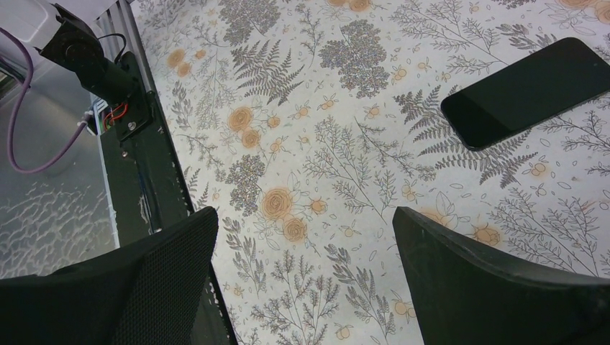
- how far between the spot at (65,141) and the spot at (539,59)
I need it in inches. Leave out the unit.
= 29.8
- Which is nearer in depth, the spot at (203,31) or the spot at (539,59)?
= spot at (539,59)
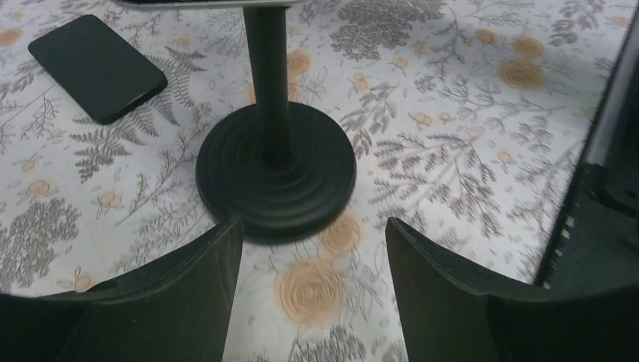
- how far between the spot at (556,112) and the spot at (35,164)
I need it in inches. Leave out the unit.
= 16.6
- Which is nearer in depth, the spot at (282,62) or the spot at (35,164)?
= spot at (282,62)
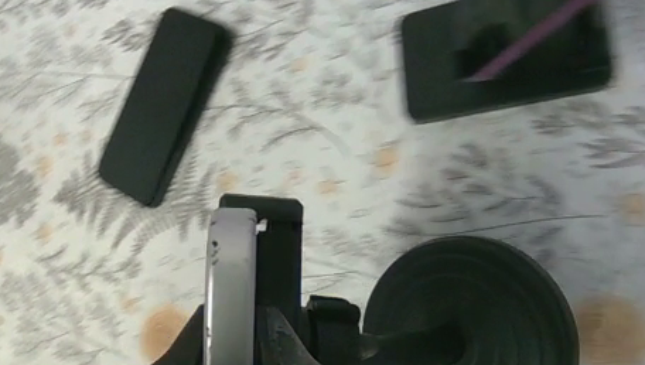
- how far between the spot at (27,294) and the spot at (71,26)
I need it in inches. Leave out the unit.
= 9.3
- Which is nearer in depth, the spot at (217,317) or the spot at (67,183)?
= spot at (217,317)
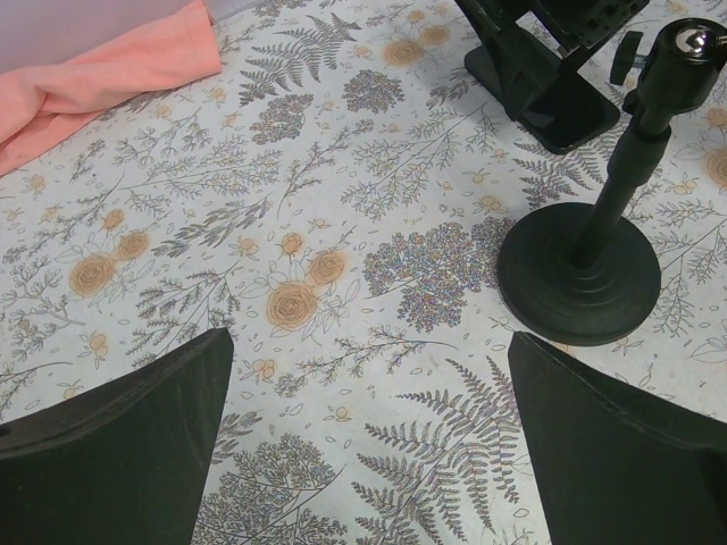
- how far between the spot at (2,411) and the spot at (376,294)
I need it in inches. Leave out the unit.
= 11.7
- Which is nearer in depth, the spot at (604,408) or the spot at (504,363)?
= spot at (604,408)
